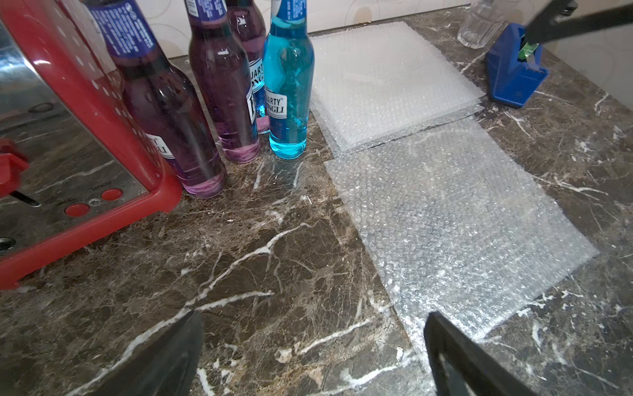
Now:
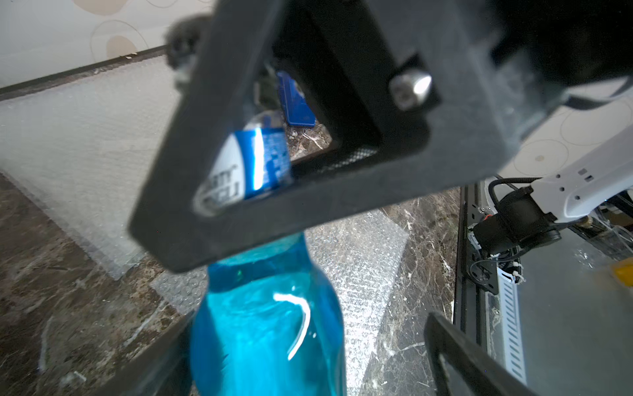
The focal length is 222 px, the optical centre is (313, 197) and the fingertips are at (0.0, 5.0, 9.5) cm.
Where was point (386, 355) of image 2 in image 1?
[552, 356]
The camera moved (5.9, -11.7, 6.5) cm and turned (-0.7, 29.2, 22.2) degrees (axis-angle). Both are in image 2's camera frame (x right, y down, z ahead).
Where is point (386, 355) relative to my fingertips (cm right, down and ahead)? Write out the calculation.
In image 1: (552, 356)
Lens distortion: small
Corrected for the turn = (552, 356) rotated by (0.7, -29.2, -22.2) degrees = (411, 251)
Disparity in y = 251 - 355 = -104 px
Pixels from centre = 251 - 197 = 54 px
Depth = (focal length * move down - pixels from centre * move ahead) / disparity = (222 * (-11.7) - 54 * 6.5) / (-104) = (-2597.4 - 351) / (-104) = -2948.4 / (-104) = 28.4 cm
Right of the camera ~ 9.3 cm
Down from the camera ~ 18.9 cm
From the fingertips = (right, down, depth) - fingertips = (9.3, 18.9, 28.4) - (0.0, 5.0, 9.5) = (9.3, 13.9, 18.9) cm
If I closed now, would that point be between the fingertips? no
